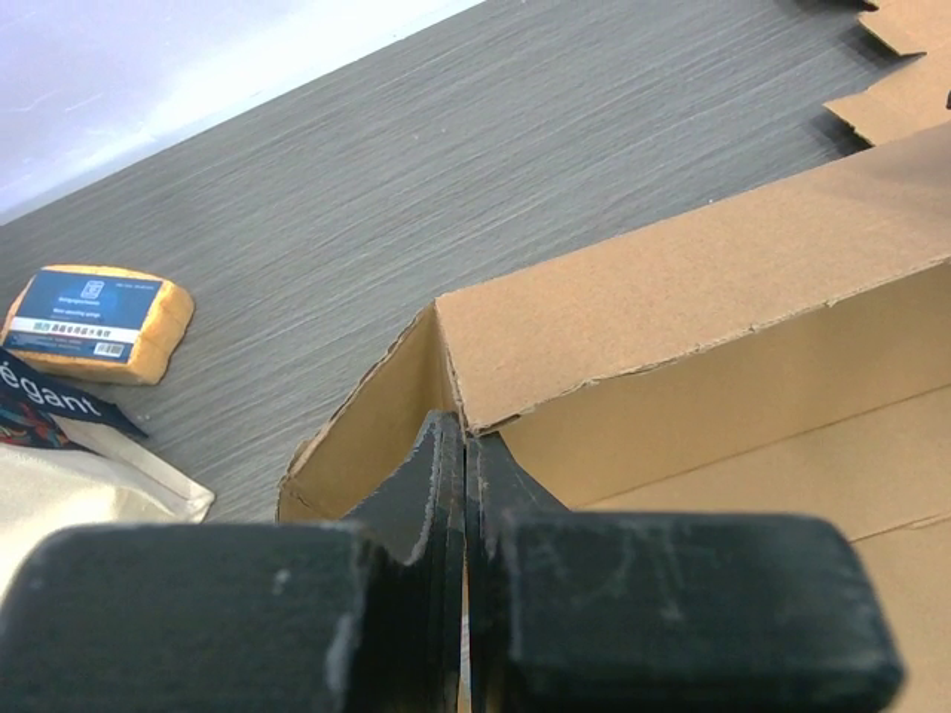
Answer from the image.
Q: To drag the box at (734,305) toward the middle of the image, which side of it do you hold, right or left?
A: left
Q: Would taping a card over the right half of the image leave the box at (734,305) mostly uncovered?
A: no
